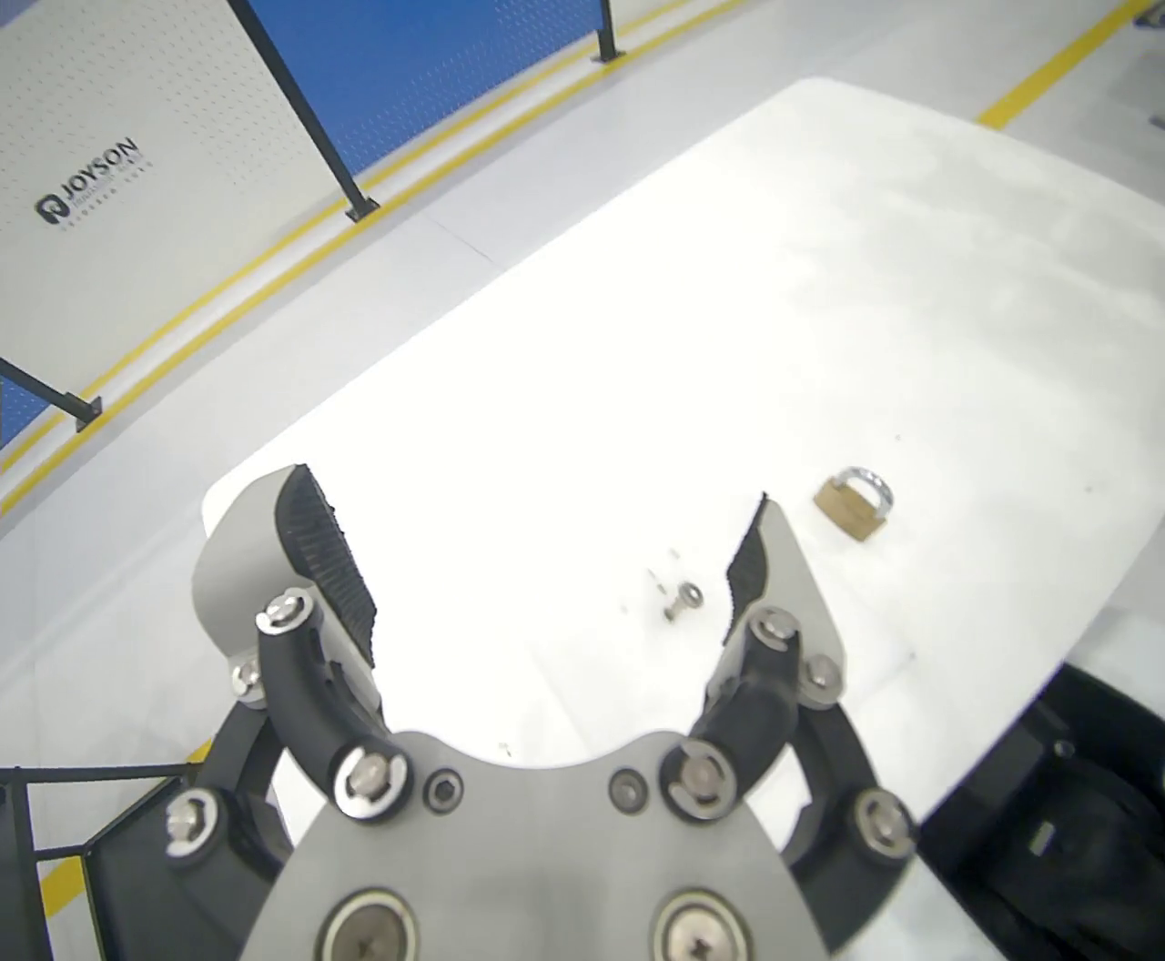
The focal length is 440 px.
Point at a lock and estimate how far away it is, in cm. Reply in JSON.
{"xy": [852, 504], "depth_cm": 28.7}
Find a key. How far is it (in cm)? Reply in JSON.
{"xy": [681, 601], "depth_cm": 31.5}
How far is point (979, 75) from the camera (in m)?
1.420
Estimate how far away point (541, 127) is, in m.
1.807
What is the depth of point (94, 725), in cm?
109.5
